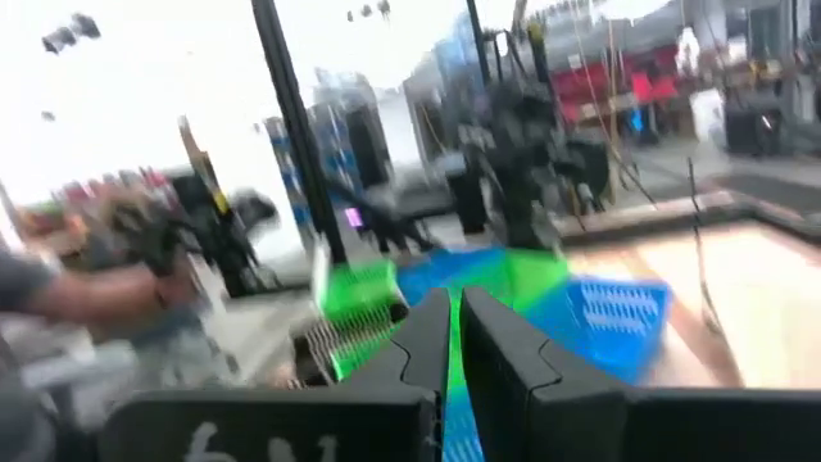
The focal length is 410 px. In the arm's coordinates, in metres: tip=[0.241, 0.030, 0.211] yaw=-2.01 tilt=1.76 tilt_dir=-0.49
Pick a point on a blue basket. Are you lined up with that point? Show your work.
Blue basket: at (599, 315)
Where the gripper would land, going straight down: below the picture
Offset right in the picture ~ 0.169 m
Offset up in the picture ~ 0.355 m
Picture right, in the arm's axes = (cos(yaw), sin(yaw)) = (cos(-2.01), sin(-2.01)) = (-0.425, -0.905)
Picture up, in the arm's axes = (-sin(yaw), cos(yaw)) = (0.905, -0.425)
Move = offset right * picture right + offset up * picture up = 0.169 * (-0.425, -0.905) + 0.355 * (0.905, -0.425) = (0.249, -0.304) m
Target = tip + move = (0.241, 0.030) + (0.249, -0.304) = (0.490, -0.274) m
Length of the move = sqrt(0.249**2 + (-0.304)**2) = 0.393 m
Lined up (within 0.02 m)? 0.393 >= 0.02, so no
